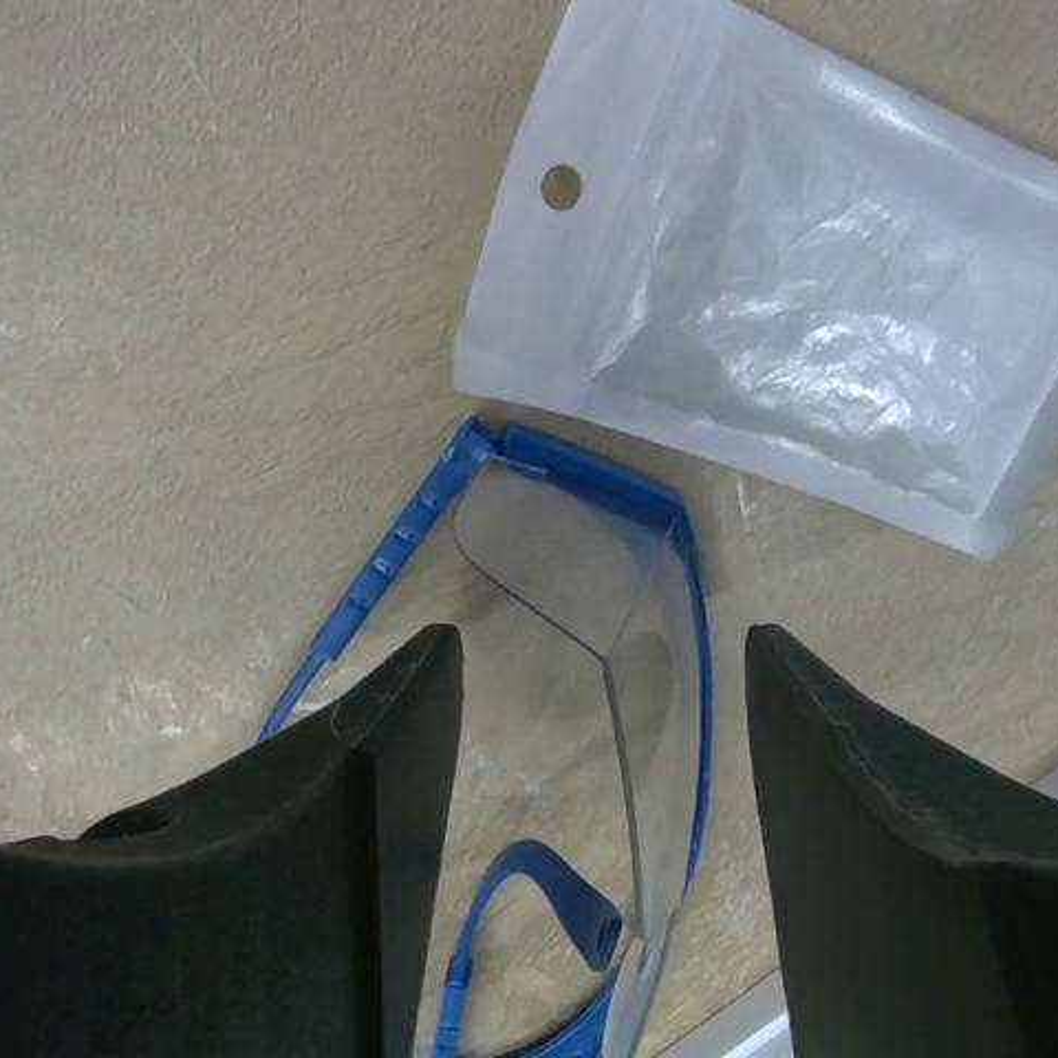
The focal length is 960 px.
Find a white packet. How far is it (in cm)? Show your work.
Position in the image: (825, 296)
Edge pixels: (758, 473), (883, 80)
Apparent span = √((883 - 758)² + (473 - 80)²) = 412 px
True span ≈ 5.9 cm
Depth = focal length · true span / apparent span = 960 · 5.9 / 412 = 13.7 cm
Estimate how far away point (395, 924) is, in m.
0.100
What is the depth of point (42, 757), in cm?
15.6
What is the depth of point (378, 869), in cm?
9.2
